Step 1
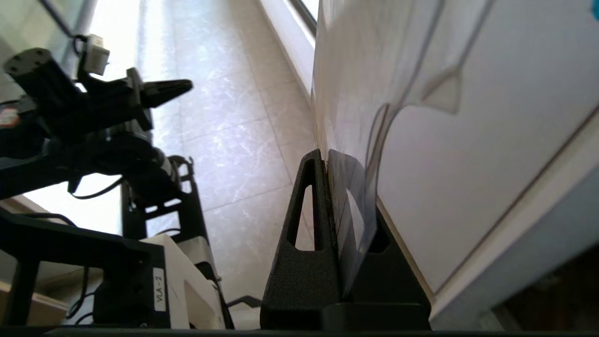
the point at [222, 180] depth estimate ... 177.1 cm
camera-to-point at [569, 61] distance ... 40.5 cm
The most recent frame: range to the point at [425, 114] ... 78.9 cm
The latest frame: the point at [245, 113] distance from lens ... 209.3 cm
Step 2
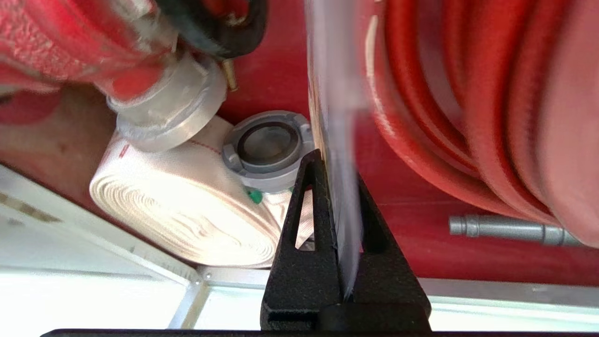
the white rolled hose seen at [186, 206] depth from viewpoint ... 34.5 cm
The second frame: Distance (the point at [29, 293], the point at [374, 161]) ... 81.8 cm
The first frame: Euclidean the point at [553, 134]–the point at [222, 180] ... 156.2 cm
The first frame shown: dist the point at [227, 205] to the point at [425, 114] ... 118.7 cm
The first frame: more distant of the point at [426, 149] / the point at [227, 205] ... the point at [227, 205]
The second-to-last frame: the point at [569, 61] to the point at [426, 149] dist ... 43.8 cm
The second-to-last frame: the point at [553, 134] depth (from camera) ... 46.1 cm
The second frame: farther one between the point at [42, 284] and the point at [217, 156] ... the point at [42, 284]
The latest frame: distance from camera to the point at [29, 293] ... 68.7 cm
